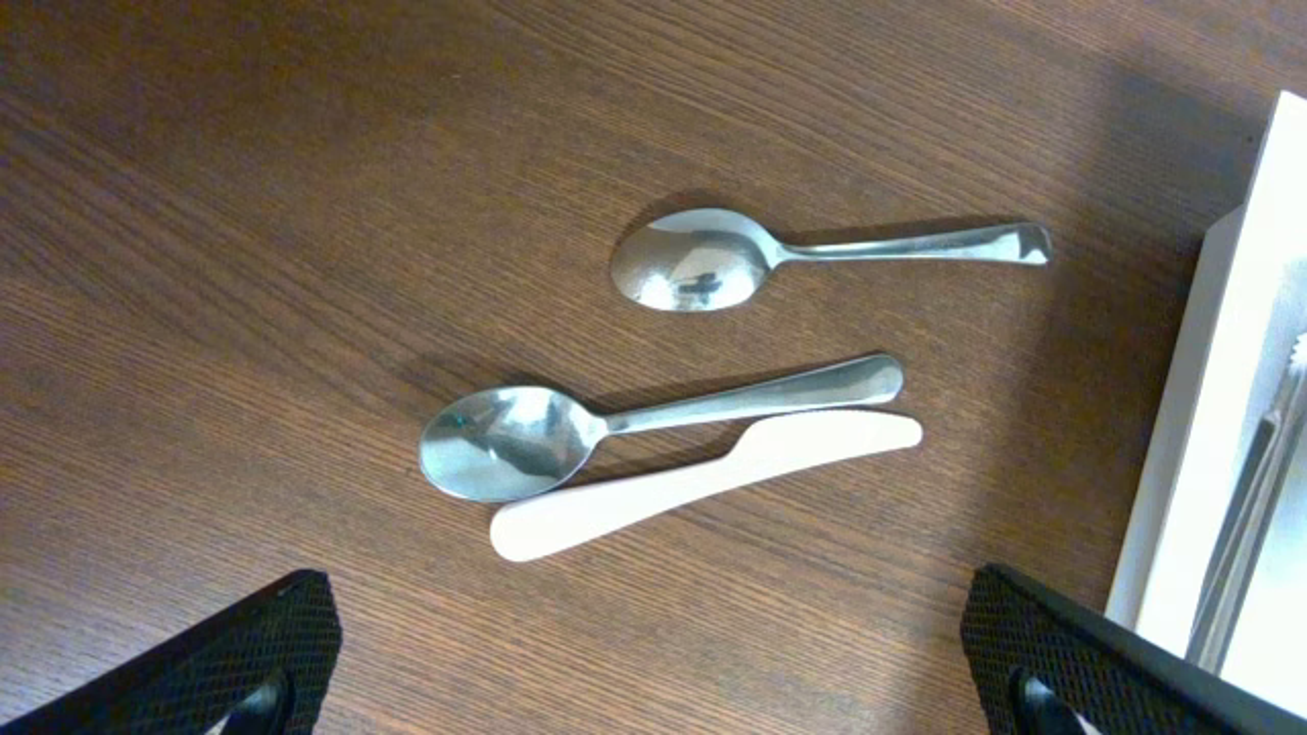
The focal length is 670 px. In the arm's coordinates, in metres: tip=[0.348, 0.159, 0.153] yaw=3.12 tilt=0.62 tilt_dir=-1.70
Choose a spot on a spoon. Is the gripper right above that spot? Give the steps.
Spoon: pixel (701, 256)
Where the gripper would land: (619, 525)
Gap right in the picture ≈ 0.031 m
Gap up in the picture ≈ 0.106 m
Picture right, in the arm's axes = (cos(yaw), sin(yaw)) = (cos(3.12), sin(3.12)) = (-1.000, 0.022)
Picture up, in the arm's axes = (-sin(yaw), cos(yaw)) = (-0.022, -1.000)
Move = gap right × picture right + gap up × picture up = 0.031 × (-1.000, 0.022) + 0.106 × (-0.022, -1.000) = (-0.033, -0.105) m
Target = tip + move = (0.348, 0.159) + (-0.033, -0.105) = (0.315, 0.054) m
Length of the move = √((-0.033)² + (-0.105)²) = 0.110 m
Lined up (within 0.02 m)? 0.110 ≥ 0.02, so no
